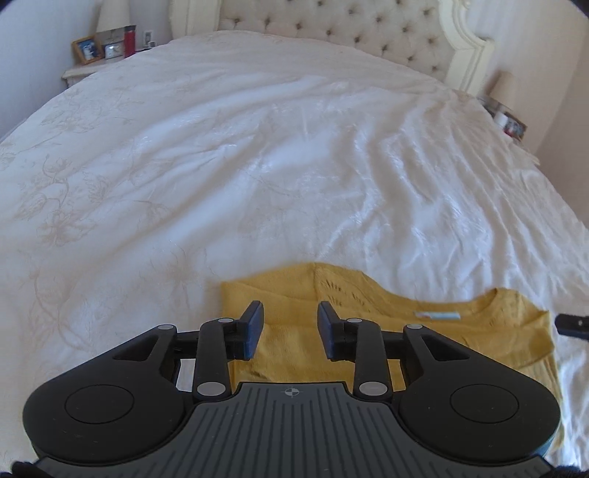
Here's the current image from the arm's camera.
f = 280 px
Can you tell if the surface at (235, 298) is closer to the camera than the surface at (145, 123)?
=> Yes
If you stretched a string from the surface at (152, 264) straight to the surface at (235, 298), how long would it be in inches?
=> 3.5
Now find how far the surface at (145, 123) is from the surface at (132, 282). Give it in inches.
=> 11.9
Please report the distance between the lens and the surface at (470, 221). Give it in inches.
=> 15.0
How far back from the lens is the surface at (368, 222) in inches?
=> 12.8
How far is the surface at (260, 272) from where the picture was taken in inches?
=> 9.8
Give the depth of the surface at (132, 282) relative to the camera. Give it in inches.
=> 8.4
